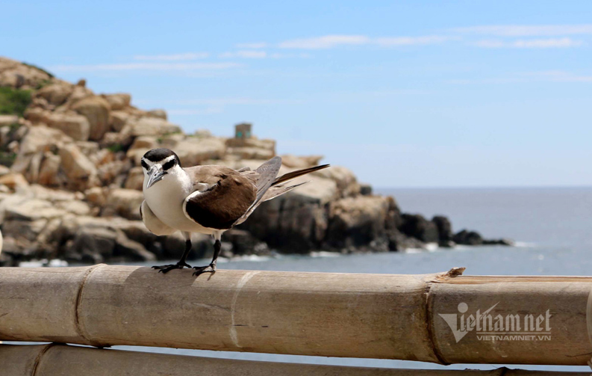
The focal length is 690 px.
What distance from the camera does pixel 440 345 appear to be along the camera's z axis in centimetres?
307

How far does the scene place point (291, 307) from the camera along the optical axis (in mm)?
3422

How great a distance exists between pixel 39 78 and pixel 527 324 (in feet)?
209

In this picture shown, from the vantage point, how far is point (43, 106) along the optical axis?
53344mm

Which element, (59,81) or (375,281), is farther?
(59,81)

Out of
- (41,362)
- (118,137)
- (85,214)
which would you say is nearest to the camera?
(41,362)

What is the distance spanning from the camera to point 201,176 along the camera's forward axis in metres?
4.50

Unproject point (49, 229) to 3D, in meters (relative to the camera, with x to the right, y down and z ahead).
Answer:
(-13.83, 2.35, 38.91)

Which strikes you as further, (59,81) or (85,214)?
(59,81)

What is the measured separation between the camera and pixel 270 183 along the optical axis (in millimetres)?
4895

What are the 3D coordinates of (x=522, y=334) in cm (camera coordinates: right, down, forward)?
(94, 61, 288)

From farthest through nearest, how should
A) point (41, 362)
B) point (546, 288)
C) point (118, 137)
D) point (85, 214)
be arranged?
1. point (118, 137)
2. point (85, 214)
3. point (41, 362)
4. point (546, 288)

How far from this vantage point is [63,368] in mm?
3977

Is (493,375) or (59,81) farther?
(59,81)

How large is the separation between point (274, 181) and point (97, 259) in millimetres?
33757

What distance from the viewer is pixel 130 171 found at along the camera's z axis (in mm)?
45031

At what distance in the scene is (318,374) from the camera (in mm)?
3379

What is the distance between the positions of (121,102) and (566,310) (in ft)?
180

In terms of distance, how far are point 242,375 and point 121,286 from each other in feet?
2.93

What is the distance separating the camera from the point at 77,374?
3941 millimetres

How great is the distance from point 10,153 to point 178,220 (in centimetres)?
4609

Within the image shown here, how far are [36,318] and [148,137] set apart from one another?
150ft

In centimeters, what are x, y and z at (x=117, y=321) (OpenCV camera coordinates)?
(-99, 74, 384)
